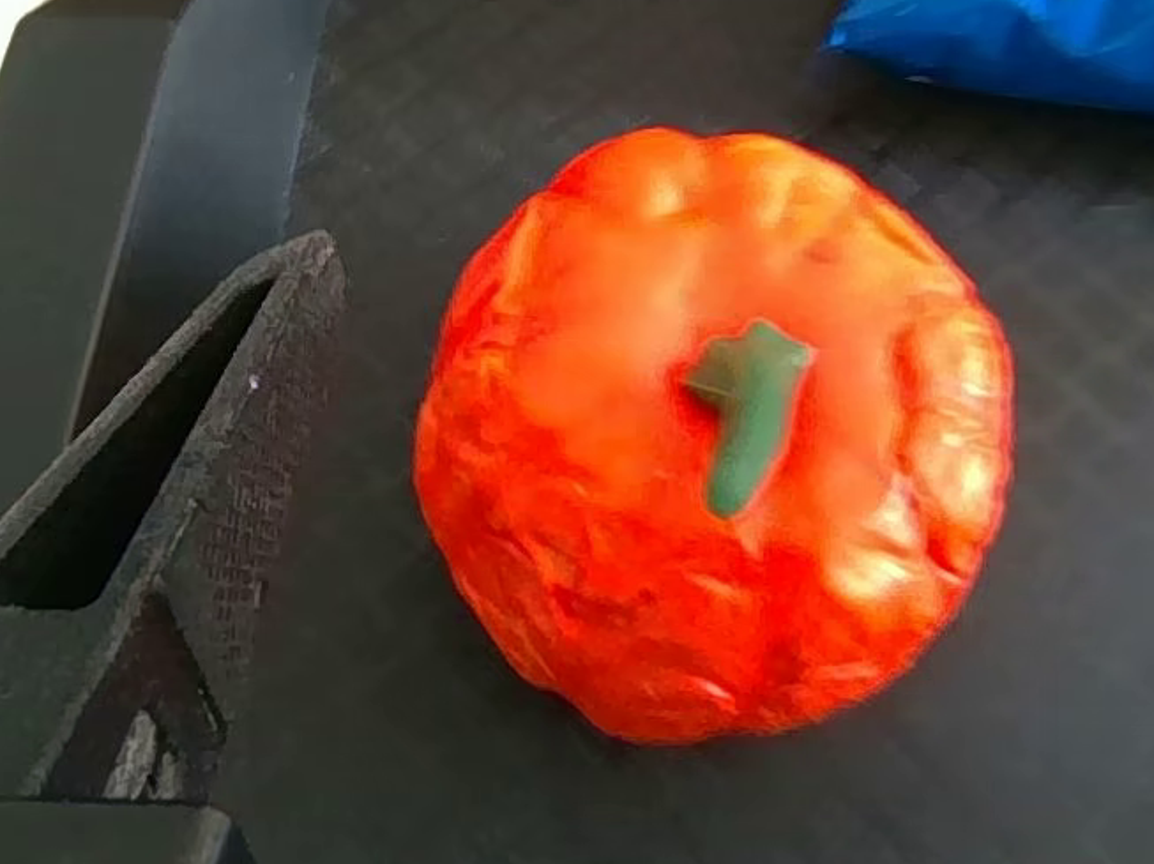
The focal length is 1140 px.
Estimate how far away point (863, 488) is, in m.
0.131
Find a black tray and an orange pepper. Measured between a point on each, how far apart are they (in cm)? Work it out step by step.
Black tray: pixel (131, 69), depth ~ 18.4 cm
Orange pepper: pixel (714, 432), depth ~ 12.9 cm
Gap in the image plane ~ 10.7 cm
Depth gap = 18.4 - 12.9 = 5.5 cm
Distance = sqrt(gap in the image plane**2 + depth gap**2) = sqrt(10.7**2 + 5.5**2) = 12.0 cm
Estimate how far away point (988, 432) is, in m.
0.142
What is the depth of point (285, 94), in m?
0.211
